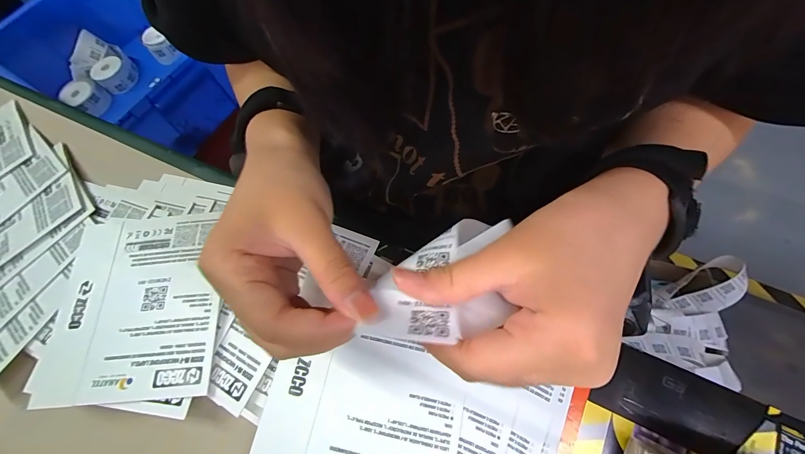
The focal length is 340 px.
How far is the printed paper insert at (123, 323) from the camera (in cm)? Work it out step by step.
Edges: (124, 219), (124, 402)
Real size ≈ 12.1 cm
Apparent size = 402 − 219 = 183 px
Distance = focal length × real size / apparent size = 340 × 12.1 / 183 = 22.5 cm
